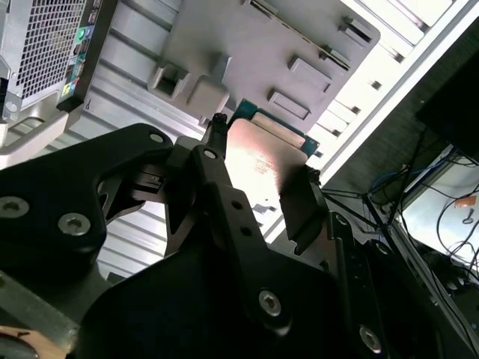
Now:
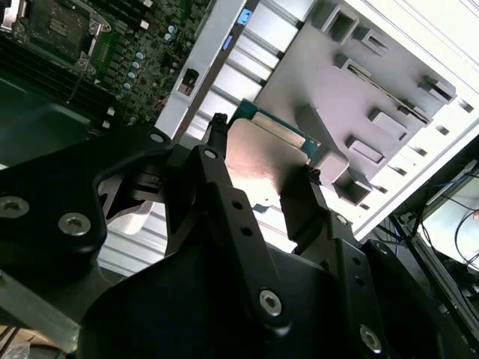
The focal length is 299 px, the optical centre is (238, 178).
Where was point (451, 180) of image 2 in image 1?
[428, 166]
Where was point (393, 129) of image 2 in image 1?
[315, 80]
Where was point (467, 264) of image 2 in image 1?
[450, 255]
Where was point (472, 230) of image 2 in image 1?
[454, 220]
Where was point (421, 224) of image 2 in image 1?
[400, 212]
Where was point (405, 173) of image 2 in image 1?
[339, 133]
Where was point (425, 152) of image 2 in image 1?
[358, 110]
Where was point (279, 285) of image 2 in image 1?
on the gripper
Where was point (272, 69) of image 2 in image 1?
[175, 11]
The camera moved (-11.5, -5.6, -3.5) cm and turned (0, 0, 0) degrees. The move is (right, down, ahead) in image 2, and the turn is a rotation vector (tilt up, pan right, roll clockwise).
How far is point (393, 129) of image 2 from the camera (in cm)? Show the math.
In image 1: (315, 80)
Lens distortion: small
Corrected for the turn = (315, 80) rotated by (0, 0, 0) degrees = (315, 80)
Parallax in x = 315 − 393 = -78 px
Pixels from centre = 315 − 238 = 77 px
Depth = (focal length × move right − pixels from centre × move ahead) ÷ parallax = (299 × (-11.5) − 77 × (-3.5)) ÷ (-78) = (-3438.5 − (-269.5)) ÷ (-78) = -3169 ÷ (-78) = 40.6 cm
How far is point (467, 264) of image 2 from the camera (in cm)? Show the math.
In image 1: (450, 255)
Lens distortion: small
Corrected for the turn = (450, 255) rotated by (0, 0, 0) degrees = (450, 255)
Parallax in x = 450 − 467 = -17 px
Pixels from centre = 450 − 238 = 212 px
Depth = (focal length × move right − pixels from centre × move ahead) ÷ parallax = (299 × (-11.5) − 212 × (-3.5)) ÷ (-17) = (-3438.5 − (-742)) ÷ (-17) = -2696.5 ÷ (-17) = 158.6 cm
